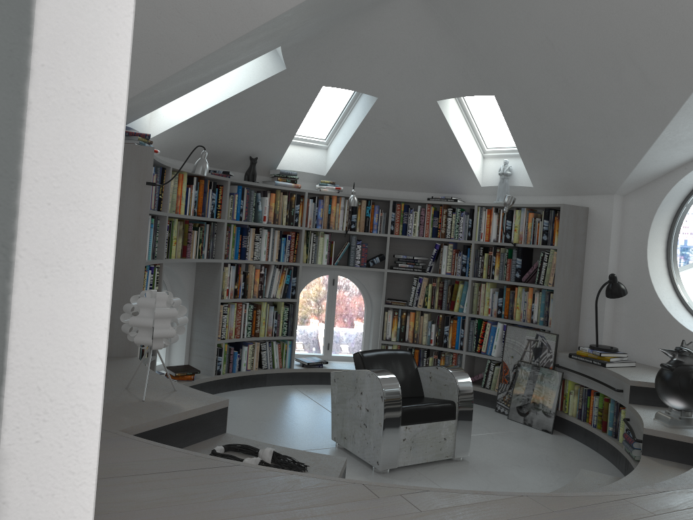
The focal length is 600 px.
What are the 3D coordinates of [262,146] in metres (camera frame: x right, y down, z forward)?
(-0.82, -0.94, 5.92)

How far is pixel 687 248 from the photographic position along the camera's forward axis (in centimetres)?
3194

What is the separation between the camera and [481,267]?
621 centimetres

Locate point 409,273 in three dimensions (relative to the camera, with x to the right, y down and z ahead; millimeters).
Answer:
(680, 335, 6444)

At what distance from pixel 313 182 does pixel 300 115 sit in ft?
3.75

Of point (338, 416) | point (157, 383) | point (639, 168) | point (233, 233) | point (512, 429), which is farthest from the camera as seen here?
point (233, 233)

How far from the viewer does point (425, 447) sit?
4224 millimetres

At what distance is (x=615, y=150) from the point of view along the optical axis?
194 inches

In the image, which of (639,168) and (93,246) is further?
(639,168)

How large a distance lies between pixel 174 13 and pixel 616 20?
2747mm

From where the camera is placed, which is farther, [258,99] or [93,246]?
[258,99]

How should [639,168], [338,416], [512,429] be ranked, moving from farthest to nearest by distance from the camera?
1. [512,429]
2. [639,168]
3. [338,416]

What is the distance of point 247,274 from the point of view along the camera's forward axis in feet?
19.5

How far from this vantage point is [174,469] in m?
2.12

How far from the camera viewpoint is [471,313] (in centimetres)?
627

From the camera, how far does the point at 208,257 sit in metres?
5.60

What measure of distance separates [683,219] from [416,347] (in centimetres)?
1774

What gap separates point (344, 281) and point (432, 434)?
29348 millimetres

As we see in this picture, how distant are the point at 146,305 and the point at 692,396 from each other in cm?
335

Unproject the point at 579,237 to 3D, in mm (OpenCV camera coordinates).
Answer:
(2195, -44, 5647)

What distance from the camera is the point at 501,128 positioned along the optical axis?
64.6 ft

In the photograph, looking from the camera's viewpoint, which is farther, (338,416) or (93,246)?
(338,416)

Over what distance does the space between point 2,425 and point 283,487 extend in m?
1.20
